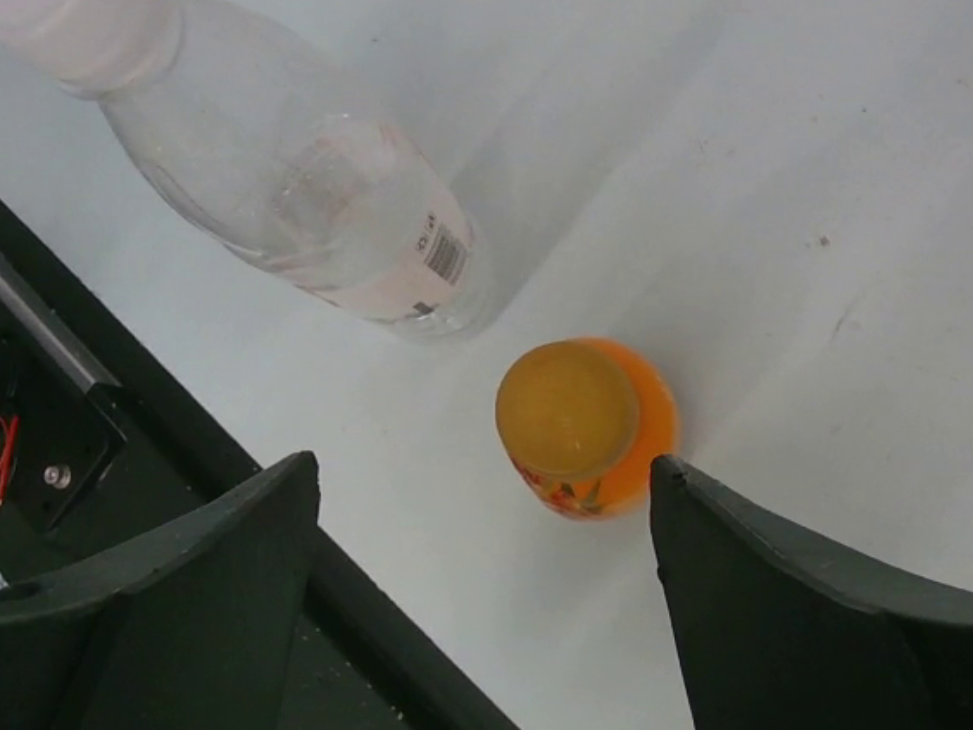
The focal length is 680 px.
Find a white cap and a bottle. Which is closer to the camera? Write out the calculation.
White cap: at (94, 30), depth ~ 12.9 cm
Bottle: at (259, 142), depth ~ 16.9 cm
Comparison: 12.9 < 16.9
Closer: white cap
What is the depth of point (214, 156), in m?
0.163
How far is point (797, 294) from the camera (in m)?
0.293
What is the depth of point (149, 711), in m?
0.075
